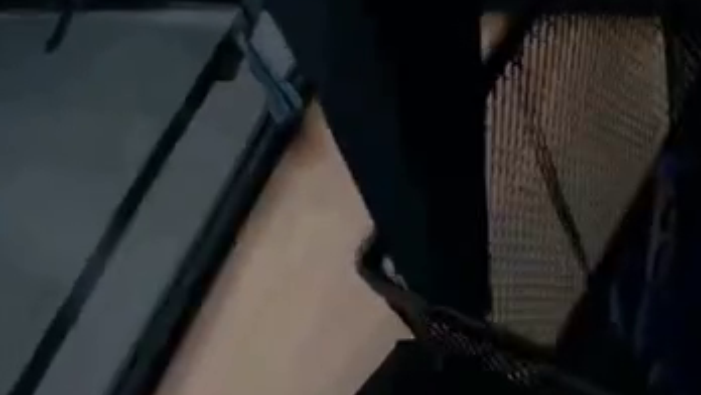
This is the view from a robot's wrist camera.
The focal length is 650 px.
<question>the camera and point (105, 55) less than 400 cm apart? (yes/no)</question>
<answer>Yes.</answer>
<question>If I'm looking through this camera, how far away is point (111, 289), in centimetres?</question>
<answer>156.4 cm.</answer>
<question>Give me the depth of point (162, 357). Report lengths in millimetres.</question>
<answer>418 mm.</answer>
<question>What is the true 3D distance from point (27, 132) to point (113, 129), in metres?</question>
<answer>0.378 m.</answer>
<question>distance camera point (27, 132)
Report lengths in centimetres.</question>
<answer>213.4 cm.</answer>
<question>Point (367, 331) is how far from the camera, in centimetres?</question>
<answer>38.5 cm.</answer>
